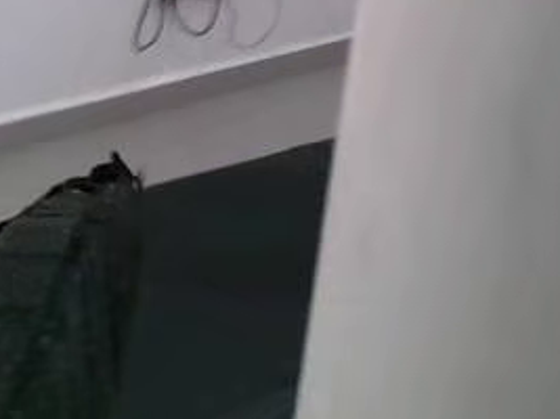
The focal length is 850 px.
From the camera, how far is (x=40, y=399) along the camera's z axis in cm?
7.1

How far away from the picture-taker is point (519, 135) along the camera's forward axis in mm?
41

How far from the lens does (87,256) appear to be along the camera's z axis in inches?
3.27

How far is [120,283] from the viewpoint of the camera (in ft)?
0.306
